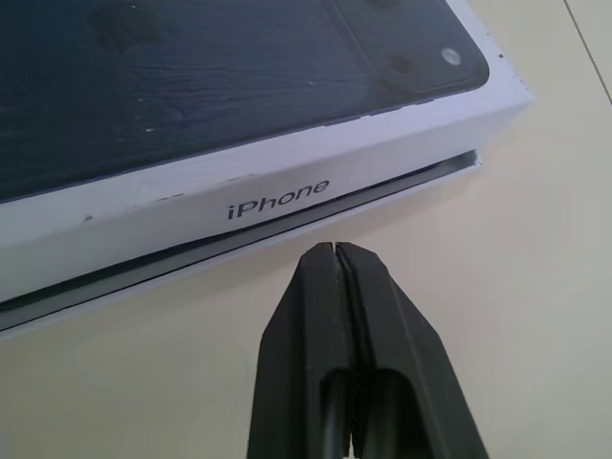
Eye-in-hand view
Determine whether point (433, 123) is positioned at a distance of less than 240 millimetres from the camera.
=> Yes.
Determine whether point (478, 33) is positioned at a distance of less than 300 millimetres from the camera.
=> Yes.
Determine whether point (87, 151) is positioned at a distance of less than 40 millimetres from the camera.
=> No.
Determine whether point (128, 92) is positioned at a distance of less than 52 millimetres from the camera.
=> No.
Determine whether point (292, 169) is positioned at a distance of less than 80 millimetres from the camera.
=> No.
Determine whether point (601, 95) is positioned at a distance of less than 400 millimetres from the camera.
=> Yes.
